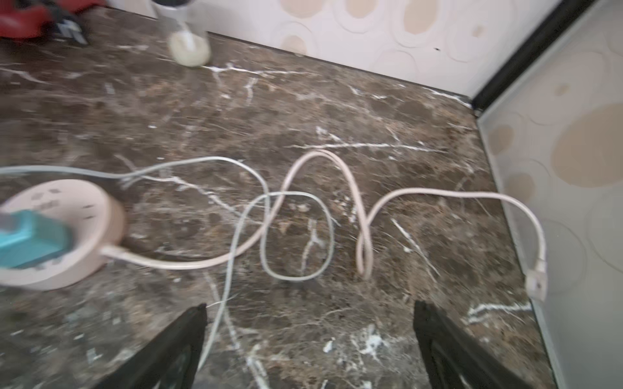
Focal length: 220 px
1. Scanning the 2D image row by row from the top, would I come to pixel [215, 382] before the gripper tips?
No.
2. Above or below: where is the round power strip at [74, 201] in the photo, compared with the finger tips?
The round power strip at [74, 201] appears above the finger tips in the photo.
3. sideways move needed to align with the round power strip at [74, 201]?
Estimate: 24.5cm left.
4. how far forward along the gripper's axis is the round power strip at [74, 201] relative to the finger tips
Roughly 13.2cm.
